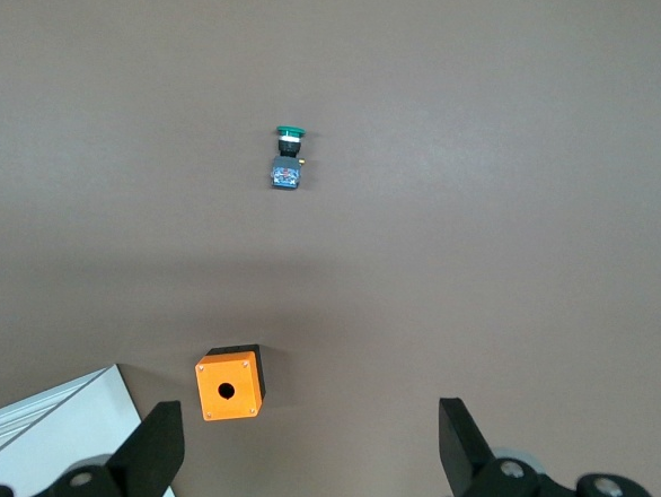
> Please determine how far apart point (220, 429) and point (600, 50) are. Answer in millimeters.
Straight line: 744 mm.
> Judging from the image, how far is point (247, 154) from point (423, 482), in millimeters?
My estimate is 543 mm.
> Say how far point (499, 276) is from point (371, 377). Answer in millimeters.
My estimate is 231 mm.
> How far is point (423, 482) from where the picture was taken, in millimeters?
It's 646 mm away.
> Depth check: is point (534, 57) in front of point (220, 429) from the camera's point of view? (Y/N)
Y.
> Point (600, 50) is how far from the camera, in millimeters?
Maybe 558 mm.
